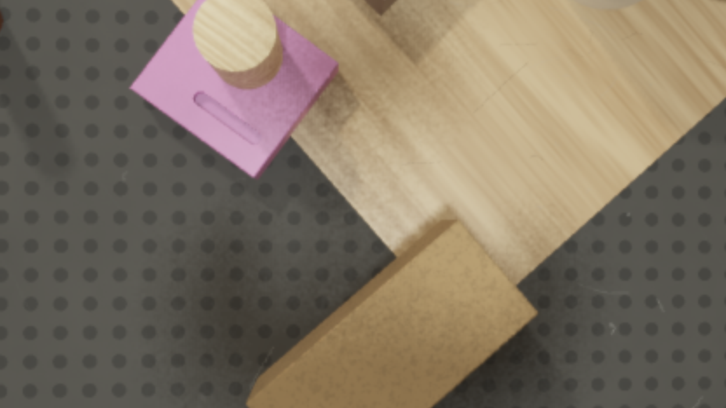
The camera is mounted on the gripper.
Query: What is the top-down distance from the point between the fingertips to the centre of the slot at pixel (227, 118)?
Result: 12 cm
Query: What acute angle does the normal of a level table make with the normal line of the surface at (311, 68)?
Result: 0 deg
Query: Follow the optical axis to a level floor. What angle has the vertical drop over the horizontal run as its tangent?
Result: 88 deg
